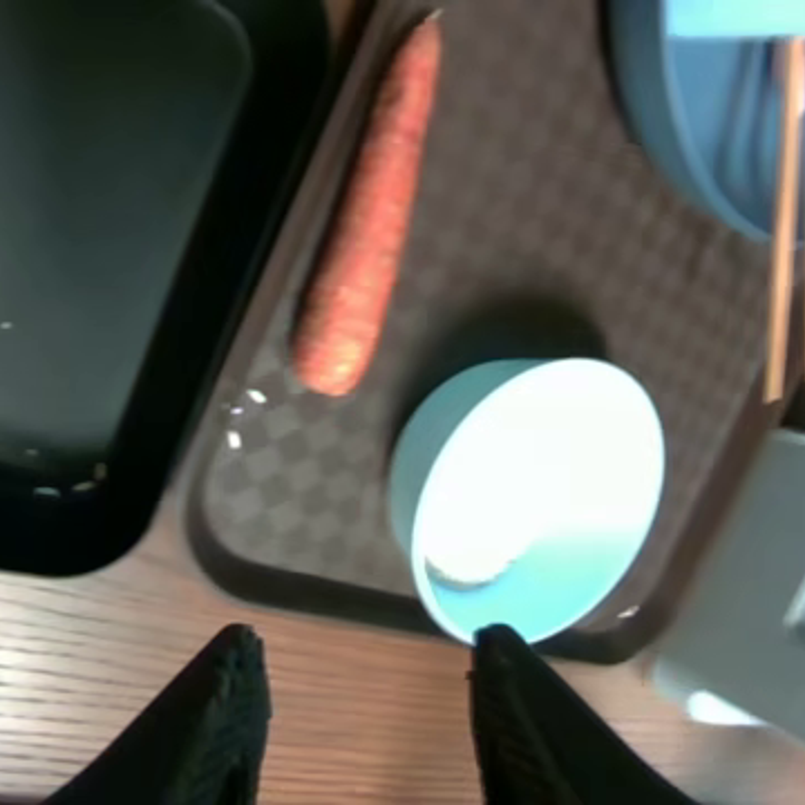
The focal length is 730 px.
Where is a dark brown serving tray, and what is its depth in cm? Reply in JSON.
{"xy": [566, 264], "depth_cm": 31.2}
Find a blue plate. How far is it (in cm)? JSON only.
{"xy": [701, 88], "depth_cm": 31.5}
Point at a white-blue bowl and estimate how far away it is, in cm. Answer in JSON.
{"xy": [526, 461], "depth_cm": 31.8}
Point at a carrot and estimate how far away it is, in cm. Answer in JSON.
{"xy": [347, 300], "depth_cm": 24.1}
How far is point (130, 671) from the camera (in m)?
0.275
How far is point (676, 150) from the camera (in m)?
0.266
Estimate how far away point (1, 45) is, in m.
0.200
